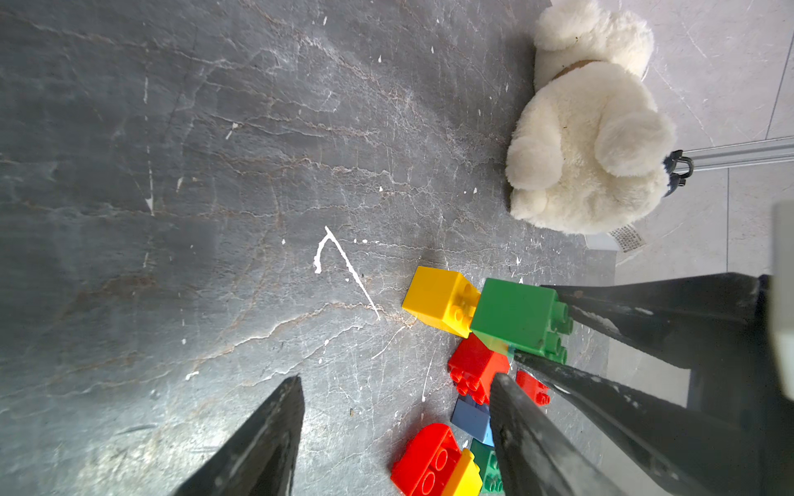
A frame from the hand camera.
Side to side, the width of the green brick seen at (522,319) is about 33 mm.
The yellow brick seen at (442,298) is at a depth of 184 mm.
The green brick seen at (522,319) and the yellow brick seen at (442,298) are 51 mm apart.
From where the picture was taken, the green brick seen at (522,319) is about 148 mm away.
